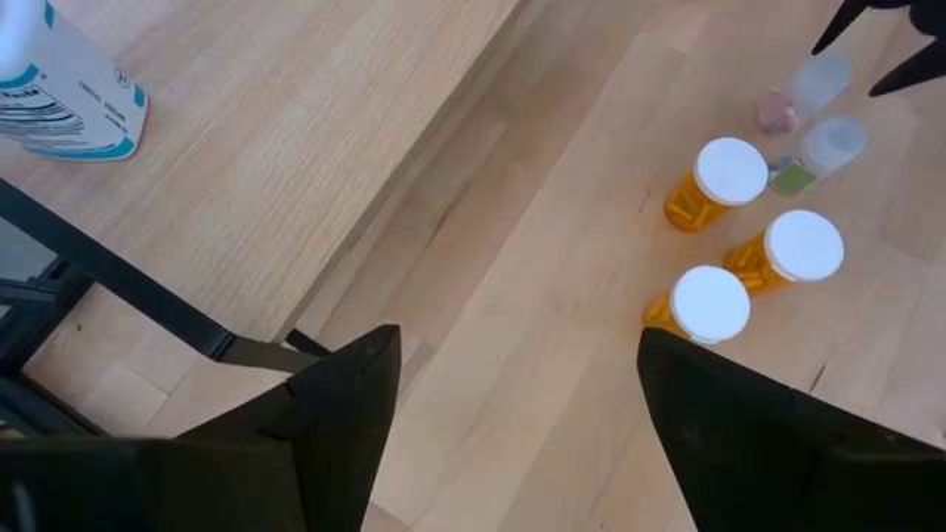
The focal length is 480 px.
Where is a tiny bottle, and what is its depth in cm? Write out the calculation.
Location: (835, 139)
Opposite edges: (804, 139), (828, 174)
Size in the image = sqrt((828 - 804)^2 + (174 - 139)^2) = 42 px
True size: about 2.9 cm
Depth = focal length * true size / size in the image = 480 * 2.9 / 42 = 33.1 cm
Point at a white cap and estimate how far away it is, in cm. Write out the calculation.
Location: (707, 294)
Opposite edges: (682, 276), (738, 333)
Size in the image = sqrt((738 - 682)^2 + (333 - 276)^2) = 80 px
True size: about 4.3 cm
Depth = focal length * true size / size in the image = 480 * 4.3 / 80 = 25.8 cm
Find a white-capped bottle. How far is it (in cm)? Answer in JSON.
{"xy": [74, 105], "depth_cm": 17.5}
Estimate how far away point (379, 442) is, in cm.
9.3
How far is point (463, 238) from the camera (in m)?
0.348
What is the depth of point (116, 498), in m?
0.036
